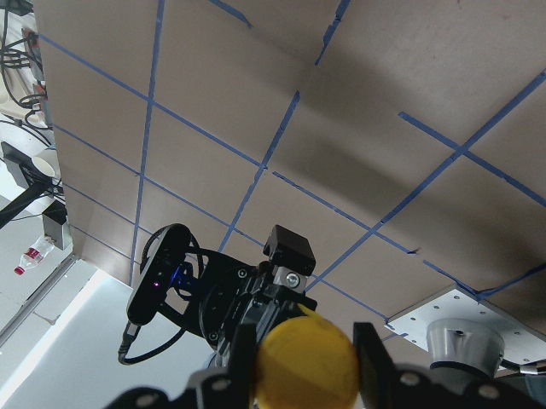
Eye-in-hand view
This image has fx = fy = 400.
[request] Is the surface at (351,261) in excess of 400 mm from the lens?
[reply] Yes.
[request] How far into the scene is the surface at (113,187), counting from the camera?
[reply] 1010 mm.
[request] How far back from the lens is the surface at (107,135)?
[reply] 861 mm.
